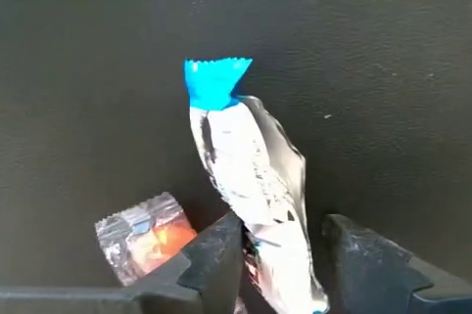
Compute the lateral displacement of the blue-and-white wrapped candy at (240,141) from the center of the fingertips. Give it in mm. Left: 16 mm.
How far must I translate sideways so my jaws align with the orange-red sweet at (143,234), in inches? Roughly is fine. Left: 2 in.
